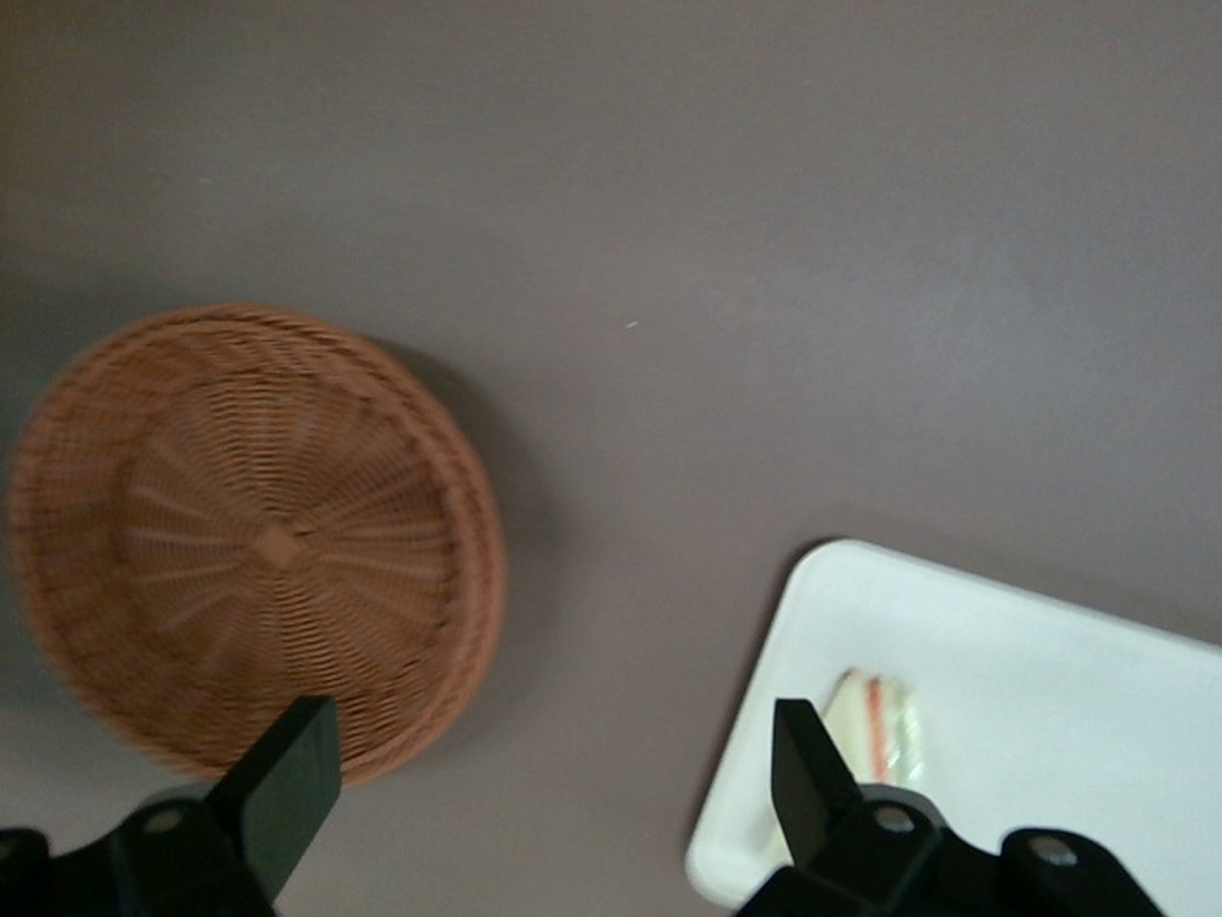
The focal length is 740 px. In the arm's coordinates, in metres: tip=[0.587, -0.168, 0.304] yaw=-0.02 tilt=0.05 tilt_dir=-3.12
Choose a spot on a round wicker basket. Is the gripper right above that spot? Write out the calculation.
Round wicker basket: at (252, 516)
Where the gripper would land: (618, 472)
Error right in the picture ≈ -0.227 m
Error up in the picture ≈ -0.026 m
Picture right, in the arm's axes = (cos(yaw), sin(yaw)) = (cos(-0.02), sin(-0.02)) = (1.000, -0.020)
Picture up, in the arm's axes = (-sin(yaw), cos(yaw)) = (0.020, 1.000)
Move = error right × picture right + error up × picture up = -0.227 × (1.000, -0.020) + (-0.026) × (0.020, 1.000) = (-0.228, -0.021) m
New position = tip + move = (0.587, -0.168) + (-0.228, -0.021) = (0.359, -0.189) m
Distance to move = √((-0.228)² + (-0.021)²) = 0.229 m
Lined up (within 0.02 m)? 0.229 ≥ 0.02, so no
